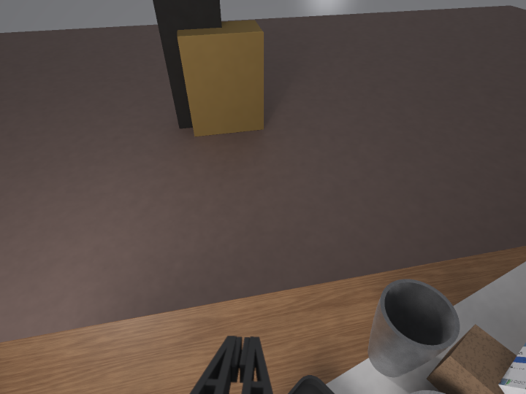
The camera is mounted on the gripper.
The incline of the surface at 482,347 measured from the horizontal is 0°.
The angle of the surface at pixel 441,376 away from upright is 0°.
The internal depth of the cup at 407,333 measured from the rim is 4.4 in.
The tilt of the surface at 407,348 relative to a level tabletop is 87°.
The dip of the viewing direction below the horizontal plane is 43°.
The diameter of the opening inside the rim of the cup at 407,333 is 2.6 in.
